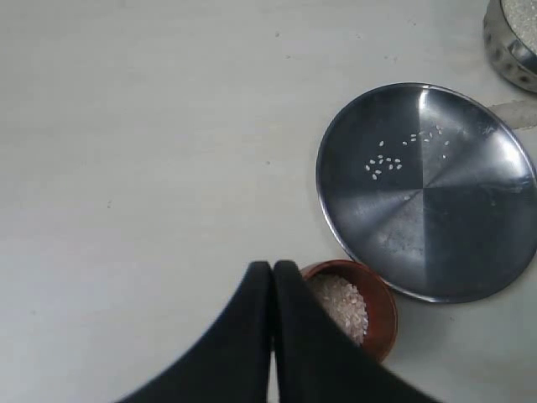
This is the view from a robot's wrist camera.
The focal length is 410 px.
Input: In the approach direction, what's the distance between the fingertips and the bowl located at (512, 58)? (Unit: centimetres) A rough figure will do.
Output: 30 cm
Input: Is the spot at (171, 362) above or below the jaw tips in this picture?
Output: below
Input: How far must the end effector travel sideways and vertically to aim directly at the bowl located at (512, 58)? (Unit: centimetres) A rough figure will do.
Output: right 22 cm; up 4 cm
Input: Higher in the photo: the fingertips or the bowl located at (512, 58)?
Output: the bowl located at (512, 58)
